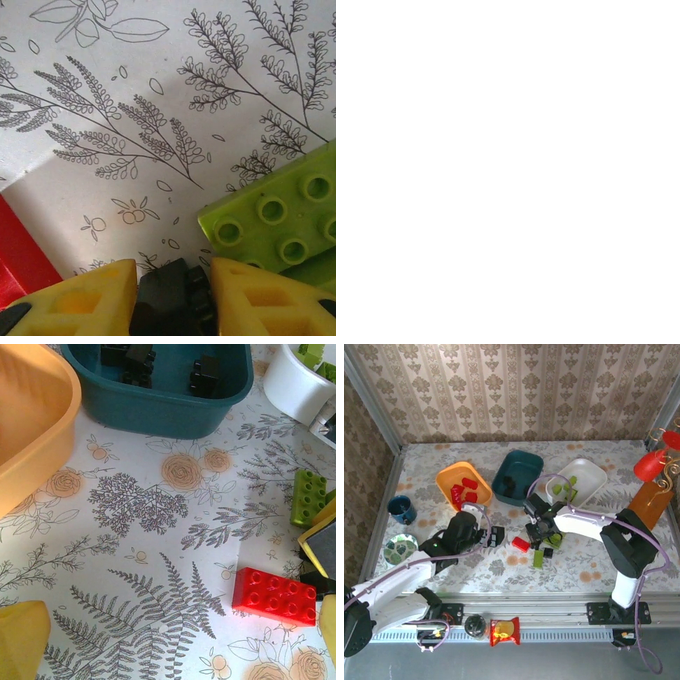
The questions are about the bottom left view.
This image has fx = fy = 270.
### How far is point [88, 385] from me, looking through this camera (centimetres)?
I'd estimate 21.1 centimetres.

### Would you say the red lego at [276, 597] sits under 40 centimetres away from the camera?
Yes.

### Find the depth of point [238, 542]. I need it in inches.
The depth is 9.6 inches.

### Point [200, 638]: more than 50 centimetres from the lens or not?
No.

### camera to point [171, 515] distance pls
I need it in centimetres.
24.2 centimetres or so.

